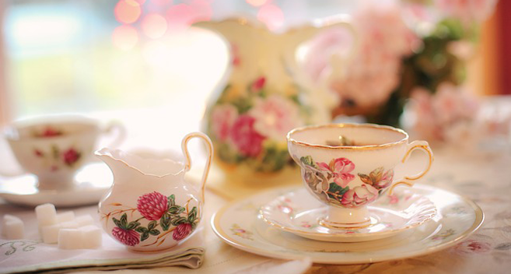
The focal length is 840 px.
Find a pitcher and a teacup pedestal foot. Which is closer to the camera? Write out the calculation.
Pitcher: pixel (261, 100), depth ≈ 83.1 cm
Teacup pedestal foot: pixel (346, 218), depth ≈ 64.9 cm
Depths: 64.9 < 83.1
Answer: teacup pedestal foot
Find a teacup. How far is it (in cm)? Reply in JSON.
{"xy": [352, 167], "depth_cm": 62.7}
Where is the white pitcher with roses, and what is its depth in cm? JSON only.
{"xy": [152, 199], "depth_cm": 62.1}
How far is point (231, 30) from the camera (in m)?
0.849
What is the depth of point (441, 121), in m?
0.957
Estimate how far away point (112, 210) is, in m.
0.622
